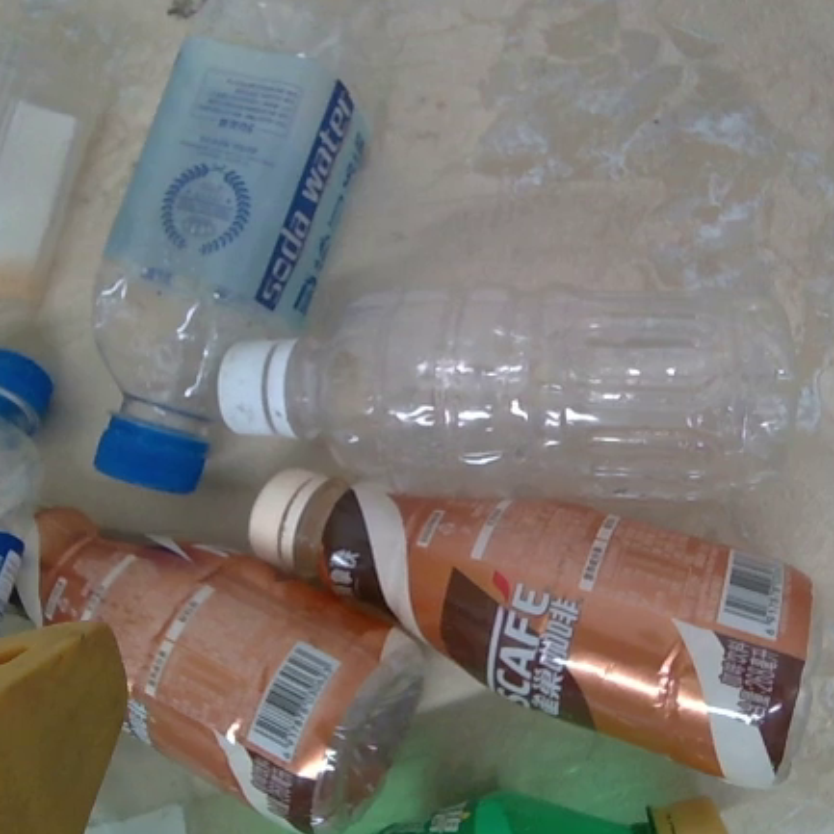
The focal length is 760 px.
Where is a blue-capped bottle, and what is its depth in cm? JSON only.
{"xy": [224, 226], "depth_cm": 22.7}
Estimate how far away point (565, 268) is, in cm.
26.6
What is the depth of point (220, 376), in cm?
22.8
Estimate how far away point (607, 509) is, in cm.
21.9
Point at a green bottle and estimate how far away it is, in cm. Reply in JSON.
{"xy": [507, 823], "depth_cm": 20.1}
